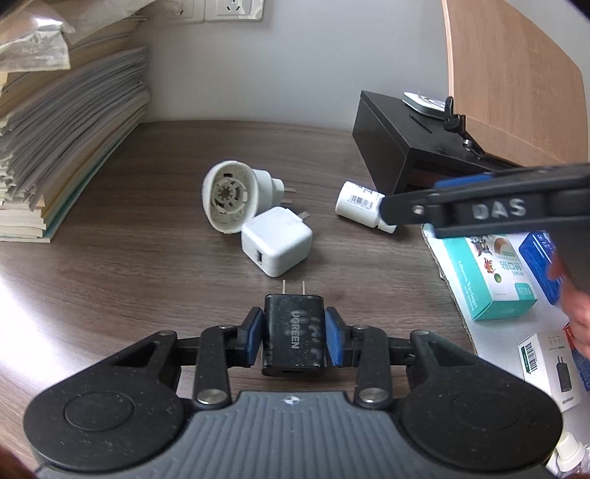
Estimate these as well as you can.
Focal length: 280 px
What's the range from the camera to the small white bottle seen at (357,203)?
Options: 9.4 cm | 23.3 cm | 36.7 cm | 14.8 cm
23.3 cm
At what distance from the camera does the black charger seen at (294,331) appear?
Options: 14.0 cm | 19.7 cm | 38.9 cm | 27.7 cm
14.0 cm
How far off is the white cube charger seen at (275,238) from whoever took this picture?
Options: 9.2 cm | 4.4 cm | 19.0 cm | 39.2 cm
19.0 cm
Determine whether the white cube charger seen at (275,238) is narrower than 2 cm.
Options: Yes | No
No
